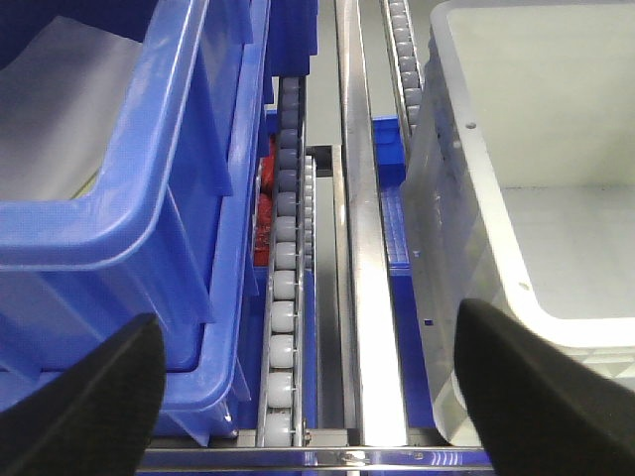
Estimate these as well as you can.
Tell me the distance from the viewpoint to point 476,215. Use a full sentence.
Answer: The distance from the camera to point 476,215 is 0.29m.
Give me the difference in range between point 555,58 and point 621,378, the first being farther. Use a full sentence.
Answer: The additional distance from the camera to point 555,58, beyond point 621,378, is 0.14m.
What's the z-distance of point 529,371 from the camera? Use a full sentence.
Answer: In this image, the depth of point 529,371 is roughly 0.09m.
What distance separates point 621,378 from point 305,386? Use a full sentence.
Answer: In the real scene, point 621,378 and point 305,386 are separated by 0.26m, point to point.
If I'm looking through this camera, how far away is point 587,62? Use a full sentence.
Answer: Point 587,62 appears at a camera distance of 0.42m.
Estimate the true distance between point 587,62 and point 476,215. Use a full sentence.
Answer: The vector from point 587,62 to point 476,215 has a length of 0.23m.
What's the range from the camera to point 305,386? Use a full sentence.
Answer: The picture puts point 305,386 at a depth of 0.45m.
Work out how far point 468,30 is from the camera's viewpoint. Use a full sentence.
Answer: Seen from the camera, point 468,30 lies at a depth of 0.40m.
